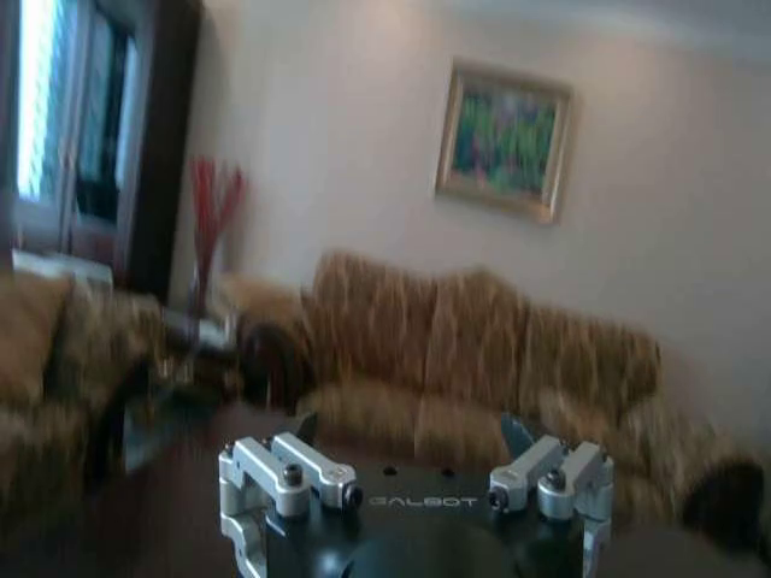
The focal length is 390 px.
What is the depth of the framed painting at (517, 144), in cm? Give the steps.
Actual span ~ 77.2 cm
Opposite edges: (444, 133), (565, 152)
Span in pixels = sqrt((565 - 444)**2 + (152 - 133)**2) = 122 px
Distance = focal length * actual span / span in pixels = 390 * 77.2 / 122 = 246.8 cm
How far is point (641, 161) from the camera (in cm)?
240.7
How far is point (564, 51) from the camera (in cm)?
247.6
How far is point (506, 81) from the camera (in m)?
2.52
